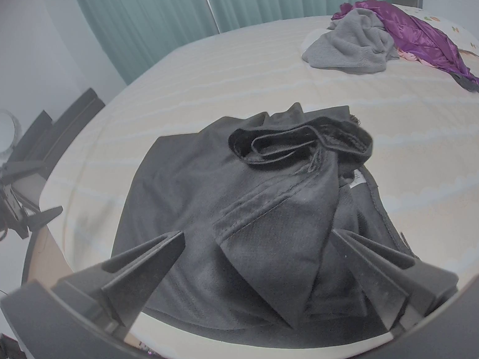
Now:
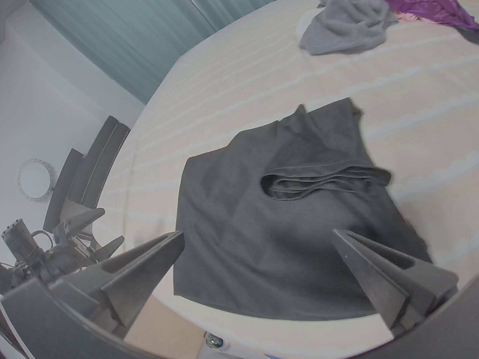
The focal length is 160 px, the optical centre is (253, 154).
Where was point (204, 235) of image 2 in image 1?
[154, 226]
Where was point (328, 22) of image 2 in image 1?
[336, 39]
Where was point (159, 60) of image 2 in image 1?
[157, 46]
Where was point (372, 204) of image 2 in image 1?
[367, 213]
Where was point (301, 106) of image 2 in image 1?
[297, 104]
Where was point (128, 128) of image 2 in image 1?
[104, 104]
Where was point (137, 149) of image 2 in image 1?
[108, 122]
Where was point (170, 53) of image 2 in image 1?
[169, 42]
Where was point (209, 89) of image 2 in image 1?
[200, 78]
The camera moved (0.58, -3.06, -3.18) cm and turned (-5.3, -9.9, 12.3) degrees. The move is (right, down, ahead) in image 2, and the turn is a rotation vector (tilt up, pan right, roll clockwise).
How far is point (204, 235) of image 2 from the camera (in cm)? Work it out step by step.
In image 1: (154, 226)
Lens distortion: too large to triangulate
Depth ≈ 19.8 cm
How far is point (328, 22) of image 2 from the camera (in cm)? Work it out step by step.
In image 1: (336, 39)
Lens distortion: too large to triangulate
Depth ≈ 23.7 cm
